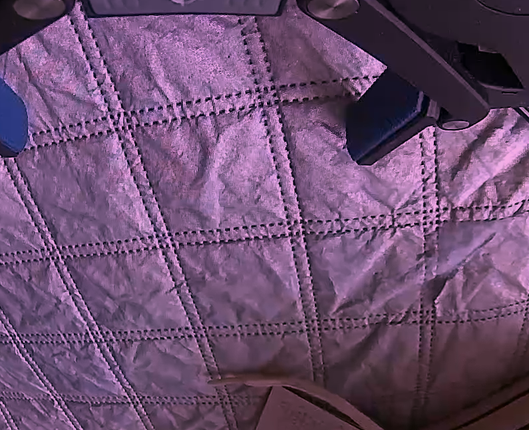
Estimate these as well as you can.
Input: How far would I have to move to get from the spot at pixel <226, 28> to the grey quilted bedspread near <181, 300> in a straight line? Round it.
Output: 4 in
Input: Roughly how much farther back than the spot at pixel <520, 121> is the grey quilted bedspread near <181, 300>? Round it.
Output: 2 in
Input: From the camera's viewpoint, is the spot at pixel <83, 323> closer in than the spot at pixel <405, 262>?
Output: nope
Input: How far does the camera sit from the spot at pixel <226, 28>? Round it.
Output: 6 in
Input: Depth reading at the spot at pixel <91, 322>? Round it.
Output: 9 in
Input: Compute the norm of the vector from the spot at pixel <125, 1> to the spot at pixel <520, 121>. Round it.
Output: 5 in
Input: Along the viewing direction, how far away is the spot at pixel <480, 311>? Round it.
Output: 8 in
